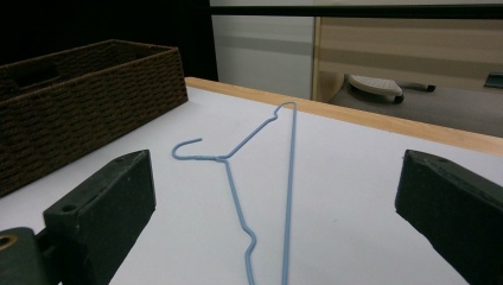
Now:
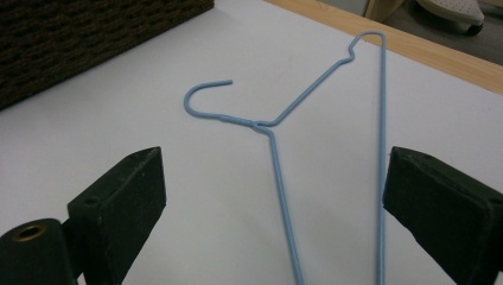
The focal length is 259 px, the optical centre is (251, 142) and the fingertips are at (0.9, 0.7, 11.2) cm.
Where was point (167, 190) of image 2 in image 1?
[157, 195]
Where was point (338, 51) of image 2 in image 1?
[268, 115]
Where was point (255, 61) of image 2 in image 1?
[216, 126]
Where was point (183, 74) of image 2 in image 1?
[170, 138]
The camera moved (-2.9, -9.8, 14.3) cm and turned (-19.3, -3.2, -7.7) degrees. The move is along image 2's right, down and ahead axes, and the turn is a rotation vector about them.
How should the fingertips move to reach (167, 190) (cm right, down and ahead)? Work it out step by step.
Match in image 1: (157, 195)
Lens distortion: small
With the camera's turn undone = (157, 195) rotated by (19.3, 3.2, 7.7) degrees = (173, 95)
Disparity in y = 95 - 190 = -95 px
Pixels from centre = 95 - 142 = -47 px
Depth = (focal length × move down - pixels from centre × move ahead) / disparity = (259 × (-9.8) - (-47) × 14.3) / (-95) = (-2538.2 - (-672.1)) / (-95) = -1866.1 / (-95) = 19.6 cm
Right of the camera = (x - centre x) × depth / focal length = (167 - 251) × 19.6 / 259 = -6.4 cm
Down from the camera = (y - centre y) × depth / focal length = (190 - 142) × 19.6 / 259 = 3.6 cm
Offset = (right, down, depth) - fingertips = (-6.4, 3.6, 19.6) - (0.9, 0.7, 11.2) = (-7.3, 2.9, 8.4) cm
If I closed now, would that point be between the fingertips? no
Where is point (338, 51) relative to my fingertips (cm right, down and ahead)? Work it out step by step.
Match in image 1: (268, 115)
Lens distortion: small
With the camera's turn undone = (268, 115) rotated by (19.3, 3.2, 7.7) degrees = (295, 24)
Disparity in x = 295 - 338 = -43 px
Pixels from centre = 295 - 251 = 44 px
Depth = (focal length × move right - pixels from centre × move ahead) / disparity = (259 × (-2.9) - 44 × 14.3) / (-43) = (-751.1 - 629.2) / (-43) = -1380.3 / (-43) = 32.1 cm
Right of the camera = (x - centre x) × depth / focal length = (338 - 251) × 32.1 / 259 = 10.8 cm
Down from the camera = (y - centre y) × depth / focal length = (51 - 142) × 32.1 / 259 = -11.3 cm
Offset = (right, down, depth) - fingertips = (10.8, -11.3, 32.1) - (0.9, 0.7, 11.2) = (9.9, -12.0, 20.9) cm
If I closed now, would that point be between the fingertips? no
